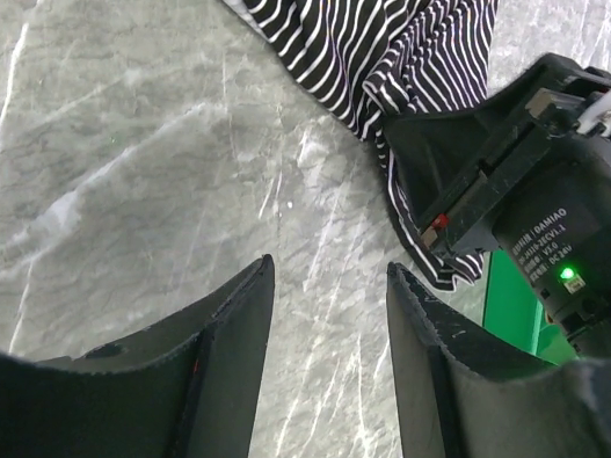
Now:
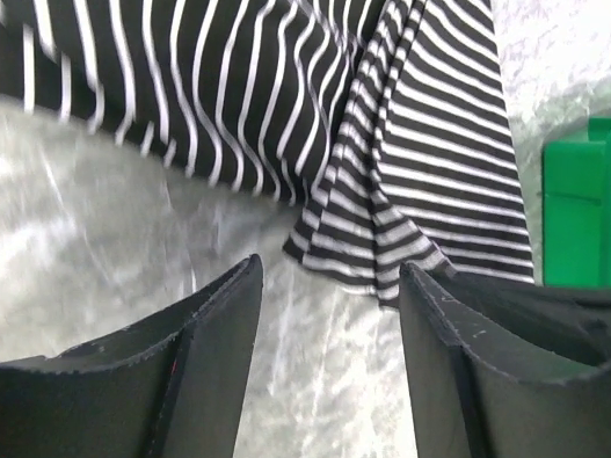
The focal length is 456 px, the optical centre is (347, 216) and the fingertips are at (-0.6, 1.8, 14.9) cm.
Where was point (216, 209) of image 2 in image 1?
[304, 132]
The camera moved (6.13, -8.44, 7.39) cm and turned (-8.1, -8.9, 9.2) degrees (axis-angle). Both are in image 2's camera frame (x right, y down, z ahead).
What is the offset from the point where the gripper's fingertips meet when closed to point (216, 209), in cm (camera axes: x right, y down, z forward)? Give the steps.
In image 1: (304, 132)
Lens distortion: small
Without the rotation = (304, 132) rotated by (8.1, 8.9, -9.2) degrees = (356, 66)
Shift in y = 66 - 209 = -143 px
Pixels from centre = 66 - 216 = -150 px
Depth = (focal length · move down - pixels from centre · move ahead) / shift = (456 · (-8.44) - (-150) · 7.39) / (-143) = (-3848.64 - (-1108.5)) / (-143) = -2740.14 / (-143) = 19.2 cm
Right of the camera = (x - centre x) · depth / focal length = (216 - 347) · 19.2 / 456 = -5.5 cm
Down from the camera = (y - centre y) · depth / focal length = (209 - 216) · 19.2 / 456 = -0.3 cm
Offset = (right, down, depth) - fingertips = (-5.5, -0.3, 19.2) - (-0.6, 1.8, 14.9) = (-4.9, -2.1, 4.3) cm
Between the fingers? no
